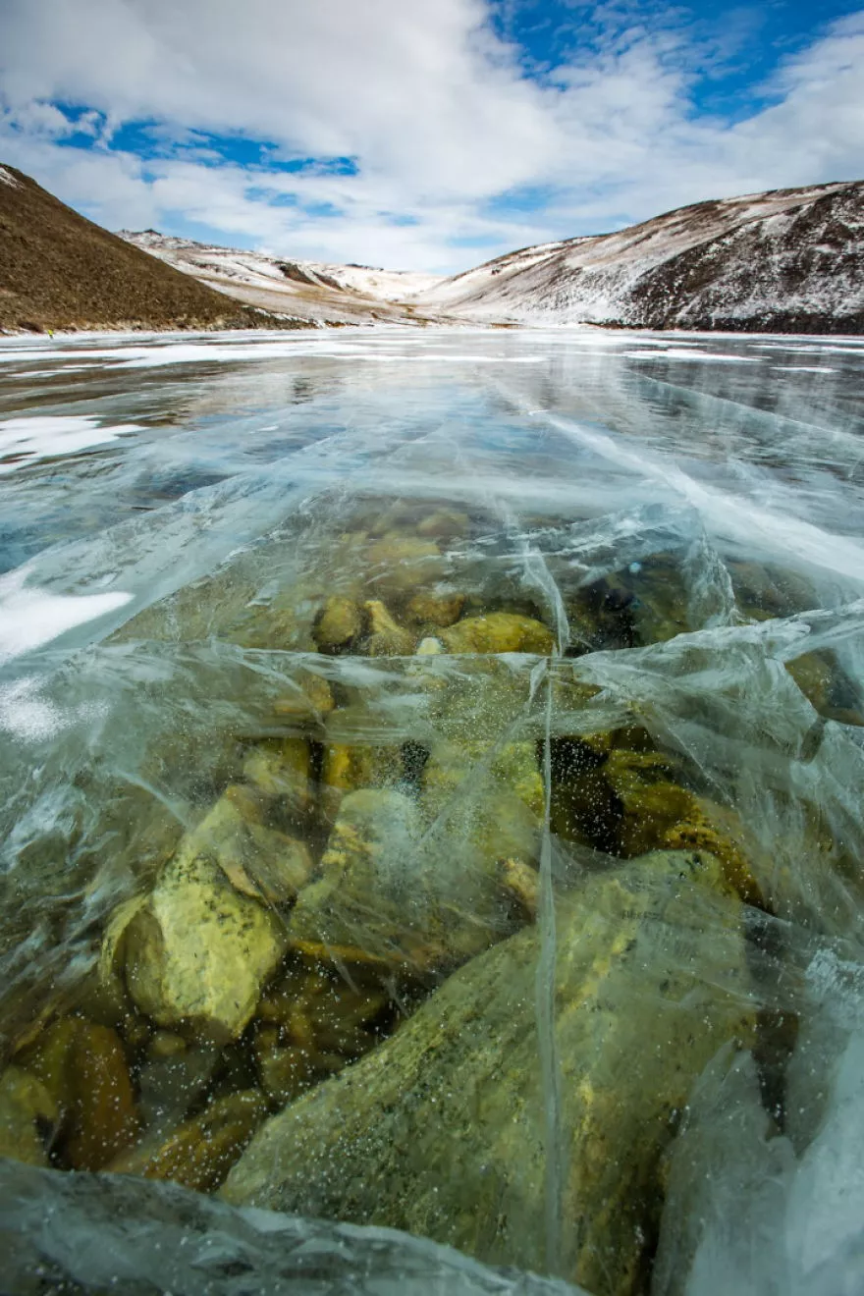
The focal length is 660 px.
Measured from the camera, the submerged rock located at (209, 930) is 0.925 meters away.
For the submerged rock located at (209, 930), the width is 0.203 meters.
